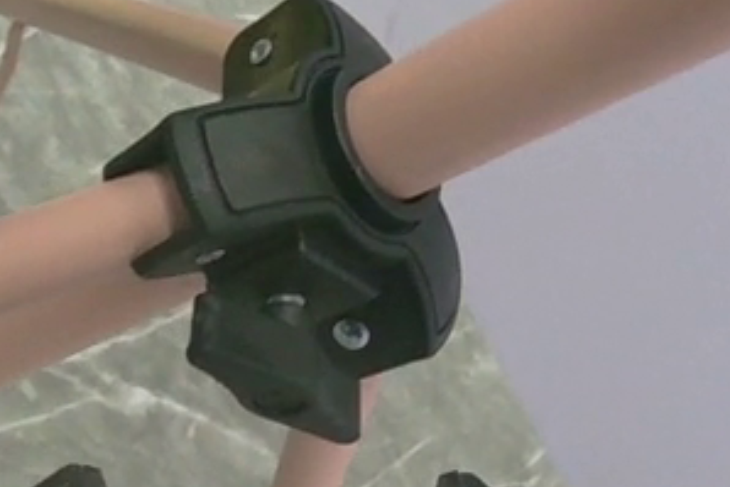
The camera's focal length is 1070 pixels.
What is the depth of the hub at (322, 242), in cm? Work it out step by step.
Actual span: about 5.4 cm
Endpoints: (193, 108), (433, 356)
Span in pixels = sqrt((433 - 193)^2 + (356 - 108)^2) = 345 px
Distance from the camera = focal length * actual span / span in pixels = 1070 * 5.4 / 345 = 16.7 cm
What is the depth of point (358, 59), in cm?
16.7
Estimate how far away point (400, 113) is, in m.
0.152
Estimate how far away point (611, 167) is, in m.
0.601
